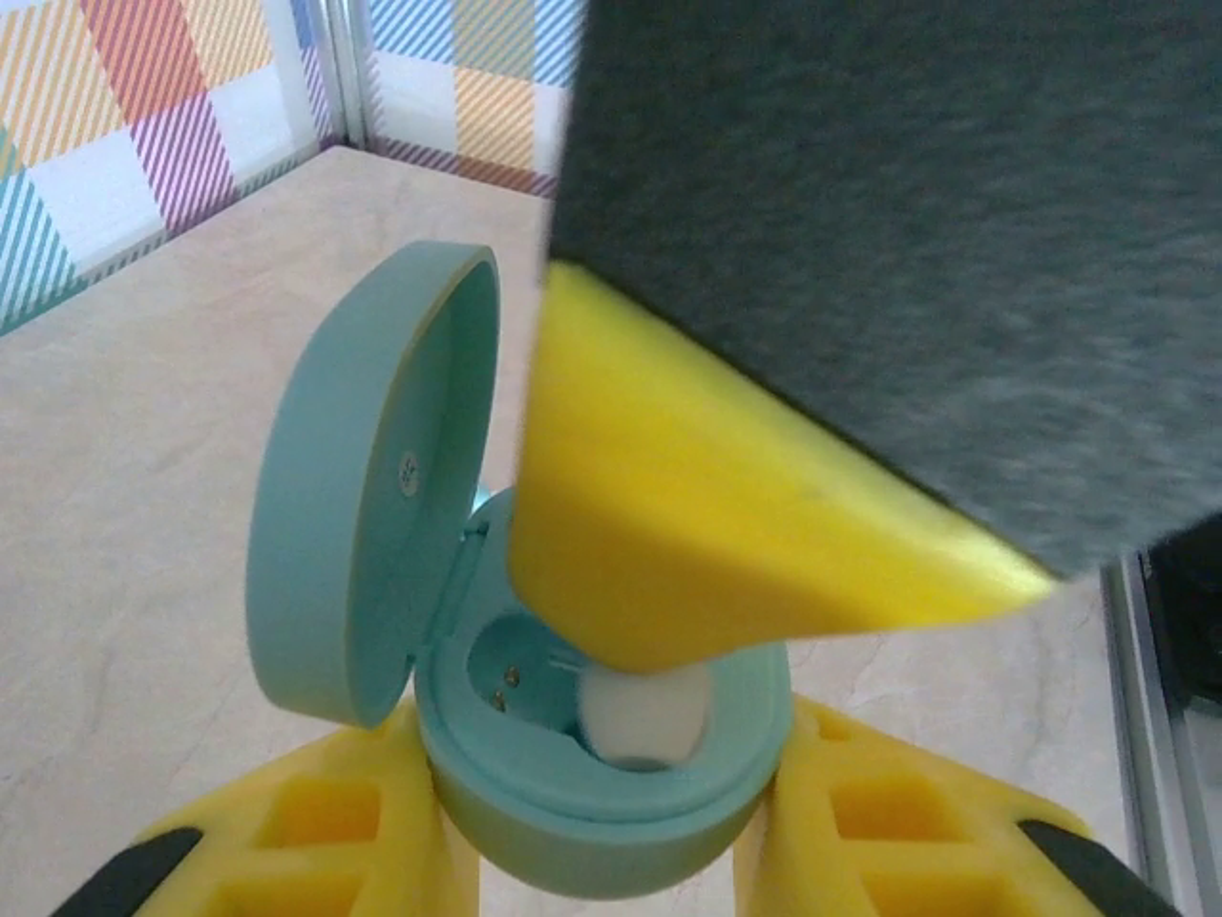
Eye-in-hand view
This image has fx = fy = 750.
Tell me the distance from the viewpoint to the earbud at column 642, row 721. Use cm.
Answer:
6.6 centimeters
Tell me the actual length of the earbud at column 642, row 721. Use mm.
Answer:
12 millimeters
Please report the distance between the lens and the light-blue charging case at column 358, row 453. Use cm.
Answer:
5.2 centimeters
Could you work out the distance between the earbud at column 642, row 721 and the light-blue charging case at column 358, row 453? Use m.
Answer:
0.034 meters
